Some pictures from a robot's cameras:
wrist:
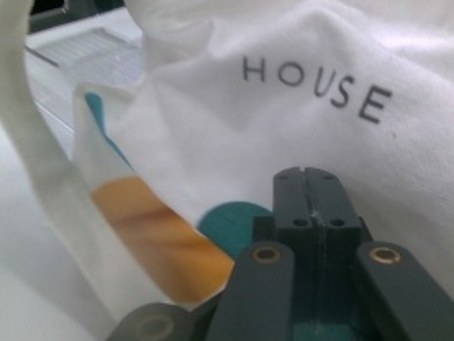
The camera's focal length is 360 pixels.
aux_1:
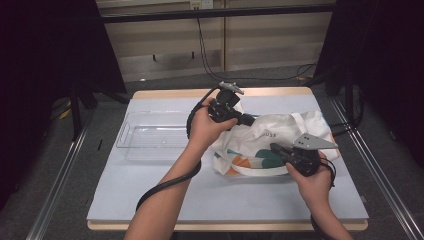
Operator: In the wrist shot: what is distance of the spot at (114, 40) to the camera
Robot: about 0.509 m
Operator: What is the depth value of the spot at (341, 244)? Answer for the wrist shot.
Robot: about 0.074 m
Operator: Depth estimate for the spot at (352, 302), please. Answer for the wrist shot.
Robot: about 0.074 m
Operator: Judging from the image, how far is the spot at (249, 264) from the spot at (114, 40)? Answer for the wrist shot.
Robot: about 0.509 m
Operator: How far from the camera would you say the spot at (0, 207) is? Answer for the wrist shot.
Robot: about 0.287 m
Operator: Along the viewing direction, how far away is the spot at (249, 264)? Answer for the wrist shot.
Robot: about 0.066 m
